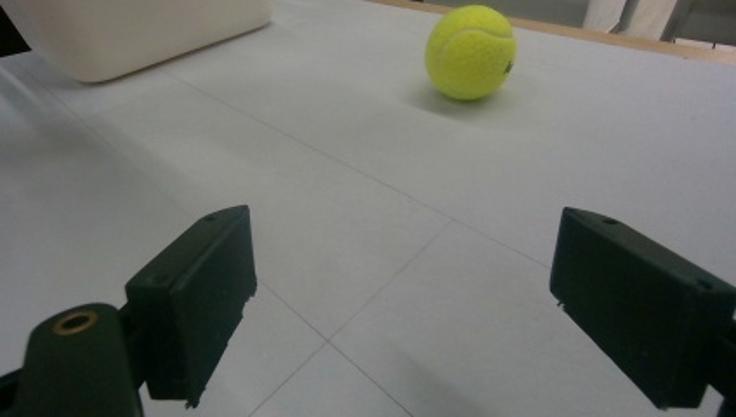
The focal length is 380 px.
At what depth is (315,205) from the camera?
0.22 m

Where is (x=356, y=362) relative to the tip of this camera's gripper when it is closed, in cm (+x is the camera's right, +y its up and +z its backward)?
(-1.3, -5.4, -3.6)

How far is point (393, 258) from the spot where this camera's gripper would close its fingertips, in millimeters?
76

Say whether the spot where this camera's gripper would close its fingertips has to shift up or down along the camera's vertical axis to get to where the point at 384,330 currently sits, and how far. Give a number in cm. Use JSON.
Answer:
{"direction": "down", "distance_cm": 4.5}

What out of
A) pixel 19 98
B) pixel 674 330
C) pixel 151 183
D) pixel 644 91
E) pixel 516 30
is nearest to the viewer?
pixel 674 330

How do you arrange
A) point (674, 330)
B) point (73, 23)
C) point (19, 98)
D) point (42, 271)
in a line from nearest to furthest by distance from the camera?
point (674, 330) → point (42, 271) → point (73, 23) → point (19, 98)

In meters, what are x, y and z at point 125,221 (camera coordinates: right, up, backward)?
(-0.140, -0.008, -0.218)

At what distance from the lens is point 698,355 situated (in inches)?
2.55

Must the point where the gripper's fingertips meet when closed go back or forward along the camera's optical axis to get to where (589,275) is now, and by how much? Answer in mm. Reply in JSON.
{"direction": "back", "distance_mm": 27}

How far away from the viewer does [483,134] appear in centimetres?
26.3

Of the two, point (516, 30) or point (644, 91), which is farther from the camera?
point (516, 30)

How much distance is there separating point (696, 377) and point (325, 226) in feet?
0.53

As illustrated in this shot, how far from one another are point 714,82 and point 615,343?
1.104ft

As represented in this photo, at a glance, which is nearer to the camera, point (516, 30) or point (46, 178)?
point (46, 178)

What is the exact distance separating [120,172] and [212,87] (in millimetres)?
128

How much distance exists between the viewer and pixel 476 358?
146mm

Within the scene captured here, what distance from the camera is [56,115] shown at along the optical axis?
32.1 centimetres

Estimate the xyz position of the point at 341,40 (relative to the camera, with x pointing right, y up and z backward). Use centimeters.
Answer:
(-2.9, 18.5, -41.7)

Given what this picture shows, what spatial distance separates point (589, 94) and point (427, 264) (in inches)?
8.62

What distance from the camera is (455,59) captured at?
26.2cm

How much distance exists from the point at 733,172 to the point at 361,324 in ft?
0.76

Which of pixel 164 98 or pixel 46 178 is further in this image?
pixel 164 98

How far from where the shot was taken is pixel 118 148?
27.8 centimetres

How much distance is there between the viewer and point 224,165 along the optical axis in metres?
0.25

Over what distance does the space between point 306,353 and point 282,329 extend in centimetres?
1.6

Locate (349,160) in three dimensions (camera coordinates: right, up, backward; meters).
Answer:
(-0.012, 0.031, -0.249)

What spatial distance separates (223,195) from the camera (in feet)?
0.76
